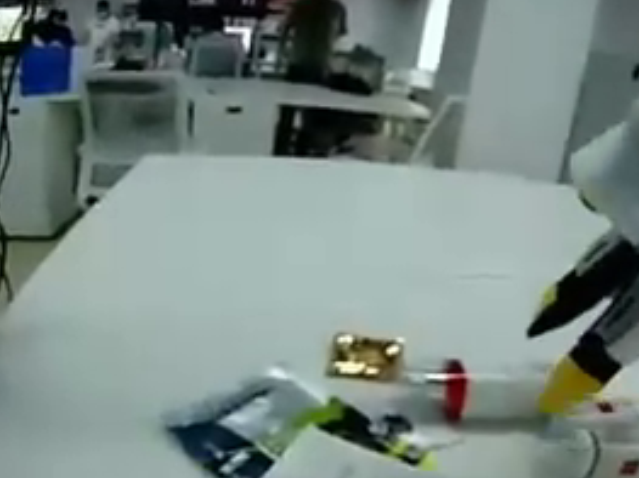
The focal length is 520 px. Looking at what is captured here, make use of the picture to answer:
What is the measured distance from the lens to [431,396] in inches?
15.38

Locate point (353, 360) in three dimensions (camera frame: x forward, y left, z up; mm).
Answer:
(437, -28, -104)

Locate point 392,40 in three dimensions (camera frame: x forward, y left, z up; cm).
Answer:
(598.8, -77.9, 245.5)

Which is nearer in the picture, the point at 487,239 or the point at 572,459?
the point at 572,459

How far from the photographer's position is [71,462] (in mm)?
299

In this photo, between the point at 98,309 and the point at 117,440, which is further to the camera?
the point at 98,309

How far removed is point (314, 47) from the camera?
3.950 meters

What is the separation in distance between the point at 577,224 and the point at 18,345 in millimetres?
934

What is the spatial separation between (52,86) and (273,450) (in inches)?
104.74

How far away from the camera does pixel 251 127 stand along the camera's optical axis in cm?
238.4

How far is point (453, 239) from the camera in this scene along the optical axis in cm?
75.6

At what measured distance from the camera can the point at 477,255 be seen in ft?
2.283

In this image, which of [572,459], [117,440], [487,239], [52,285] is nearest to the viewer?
[572,459]

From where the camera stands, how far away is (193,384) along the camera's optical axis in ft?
1.287

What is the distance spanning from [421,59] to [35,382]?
19.680ft

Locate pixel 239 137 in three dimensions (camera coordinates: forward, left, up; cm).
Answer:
(238.7, 39.0, 47.6)

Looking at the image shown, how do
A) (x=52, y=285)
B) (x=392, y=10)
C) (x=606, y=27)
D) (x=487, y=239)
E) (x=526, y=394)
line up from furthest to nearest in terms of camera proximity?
(x=392, y=10)
(x=606, y=27)
(x=487, y=239)
(x=52, y=285)
(x=526, y=394)

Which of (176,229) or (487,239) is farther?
(487,239)

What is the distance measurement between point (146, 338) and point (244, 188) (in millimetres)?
507

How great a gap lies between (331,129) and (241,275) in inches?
114.51

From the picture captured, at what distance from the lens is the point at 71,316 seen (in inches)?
18.65

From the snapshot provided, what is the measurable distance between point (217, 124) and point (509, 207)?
1.712m

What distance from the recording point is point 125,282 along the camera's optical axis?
549 millimetres
